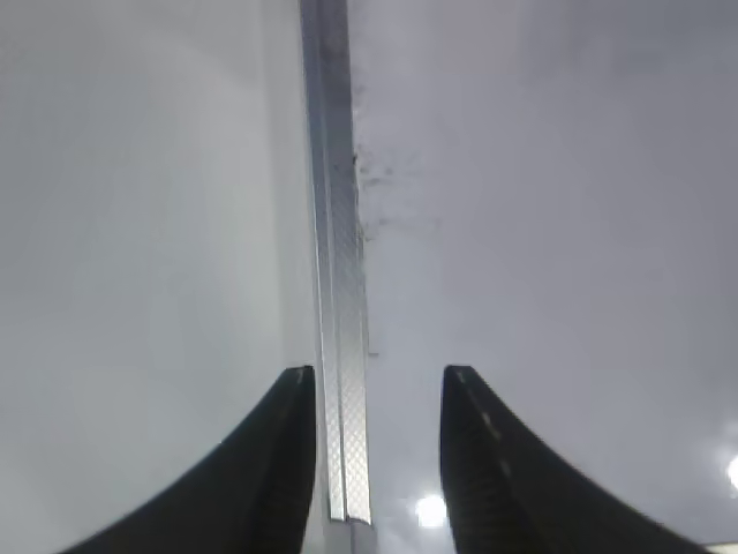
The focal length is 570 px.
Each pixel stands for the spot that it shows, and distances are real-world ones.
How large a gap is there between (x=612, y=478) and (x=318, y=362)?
140 mm

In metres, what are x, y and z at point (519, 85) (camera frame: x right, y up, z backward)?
(0.058, 0.067, -0.222)

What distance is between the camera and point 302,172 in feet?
0.745

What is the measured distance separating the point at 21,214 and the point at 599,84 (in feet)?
0.758

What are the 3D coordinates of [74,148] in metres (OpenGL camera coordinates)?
(-0.113, 0.042, -0.220)

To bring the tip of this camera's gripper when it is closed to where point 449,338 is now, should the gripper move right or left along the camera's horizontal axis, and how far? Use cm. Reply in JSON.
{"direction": "right", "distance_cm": 3.0}

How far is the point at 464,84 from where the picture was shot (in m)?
0.220

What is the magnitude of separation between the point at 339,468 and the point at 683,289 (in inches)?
6.42

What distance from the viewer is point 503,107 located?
222 mm

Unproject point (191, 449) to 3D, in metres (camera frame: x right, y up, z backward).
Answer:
(-0.076, -0.082, -0.244)

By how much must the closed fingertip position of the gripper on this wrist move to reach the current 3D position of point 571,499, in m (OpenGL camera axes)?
(0.023, 0.005, 0.048)

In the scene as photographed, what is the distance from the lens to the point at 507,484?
0.076 metres

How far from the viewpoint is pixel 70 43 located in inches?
8.42

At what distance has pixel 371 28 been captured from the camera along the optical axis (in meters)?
0.215

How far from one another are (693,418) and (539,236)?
0.109 meters

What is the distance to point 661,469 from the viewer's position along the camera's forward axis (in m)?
0.254

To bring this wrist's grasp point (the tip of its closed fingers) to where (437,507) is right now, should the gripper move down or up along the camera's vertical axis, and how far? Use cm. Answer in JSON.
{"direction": "down", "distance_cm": 7.3}

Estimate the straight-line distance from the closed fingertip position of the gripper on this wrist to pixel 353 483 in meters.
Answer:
0.138

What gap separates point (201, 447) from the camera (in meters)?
0.244

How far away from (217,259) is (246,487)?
0.166 m

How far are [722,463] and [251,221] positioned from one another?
23.3cm

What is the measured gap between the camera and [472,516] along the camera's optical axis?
0.092 m
